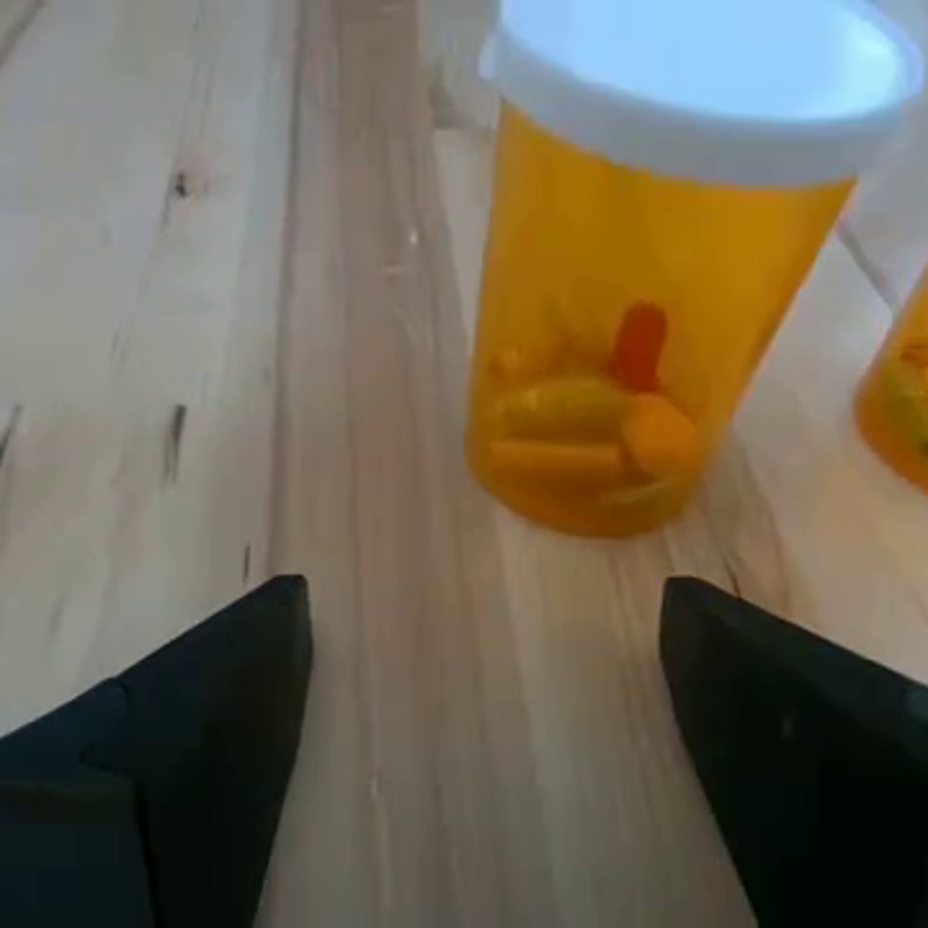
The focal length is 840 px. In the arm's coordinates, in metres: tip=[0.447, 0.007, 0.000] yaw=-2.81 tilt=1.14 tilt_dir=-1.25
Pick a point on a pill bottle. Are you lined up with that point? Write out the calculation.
Pill bottle: pixel (702, 114)
Spot straight below the gripper: (488, 633)
Error right in the picture: about 0.013 m
Error up in the picture: about 0.010 m
Picture right, in the arm's axes = (cos(yaw), sin(yaw)) = (cos(-2.81), sin(-2.81)) = (-0.946, -0.326)
Picture up, in the arm's axes = (-sin(yaw), cos(yaw)) = (0.326, -0.946)
Move = error right * picture right + error up * picture up = 0.013 * (-0.946, -0.326) + 0.010 * (0.326, -0.946) = (-0.009, -0.014) m
Goal = tip + move = (0.447, 0.007) + (-0.009, -0.014) = (0.438, -0.007) m
Length of the move = sqrt((-0.009)^2 + (-0.014)^2) = 0.017 m
Lined up (within 0.02 m)? 0.017 < 0.02, so yes
